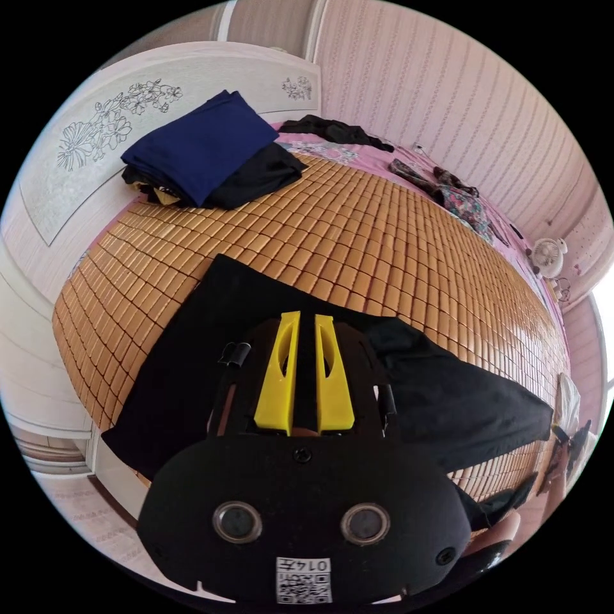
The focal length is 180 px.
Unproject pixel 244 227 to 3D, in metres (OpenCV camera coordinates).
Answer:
(-0.109, -0.142, 0.269)

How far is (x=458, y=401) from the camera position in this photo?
6.66 inches

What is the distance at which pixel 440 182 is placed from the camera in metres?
0.548

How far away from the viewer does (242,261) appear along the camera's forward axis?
9.36 inches

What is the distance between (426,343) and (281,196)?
366 millimetres

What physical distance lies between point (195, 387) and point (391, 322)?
23.4cm

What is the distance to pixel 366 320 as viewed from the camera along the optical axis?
210mm

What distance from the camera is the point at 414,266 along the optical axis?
0.273m

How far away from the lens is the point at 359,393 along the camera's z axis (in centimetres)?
7.1

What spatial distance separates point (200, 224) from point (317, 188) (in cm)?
26.5

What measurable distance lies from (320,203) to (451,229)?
1.245ft

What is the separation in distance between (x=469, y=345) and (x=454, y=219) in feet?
1.474

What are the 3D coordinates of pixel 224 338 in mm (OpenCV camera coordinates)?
(-93, 28, 182)

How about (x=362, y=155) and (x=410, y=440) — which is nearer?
(x=410, y=440)

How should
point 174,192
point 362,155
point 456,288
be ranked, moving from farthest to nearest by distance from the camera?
point 362,155
point 456,288
point 174,192

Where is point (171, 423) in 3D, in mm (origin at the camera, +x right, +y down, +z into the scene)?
(-145, 116, 133)

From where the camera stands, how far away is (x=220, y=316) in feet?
0.630

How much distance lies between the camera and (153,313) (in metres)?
0.188

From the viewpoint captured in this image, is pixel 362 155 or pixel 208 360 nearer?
pixel 208 360

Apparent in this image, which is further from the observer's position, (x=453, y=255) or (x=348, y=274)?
(x=453, y=255)

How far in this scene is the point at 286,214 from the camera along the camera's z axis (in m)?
0.294

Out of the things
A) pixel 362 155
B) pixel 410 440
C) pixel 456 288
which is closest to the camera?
pixel 410 440

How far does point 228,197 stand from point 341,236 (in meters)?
0.217
